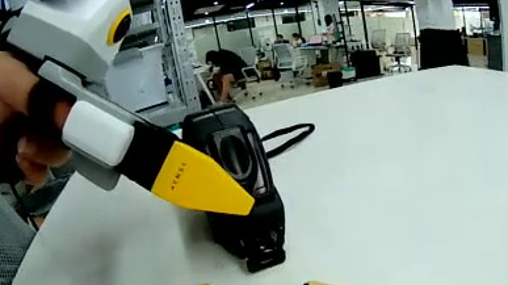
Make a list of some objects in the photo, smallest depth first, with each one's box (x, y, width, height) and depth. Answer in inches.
black handheld device: [182, 105, 104, 167], 6.2 in
white plastic bin: [105, 43, 62, 69], 40.4 in
cardboard box: [467, 38, 19, 18], 156.3 in
white office chair: [273, 43, 29, 44], 194.1 in
white office chair: [391, 33, 21, 39], 195.5 in
white office chair: [370, 29, 16, 24], 201.7 in

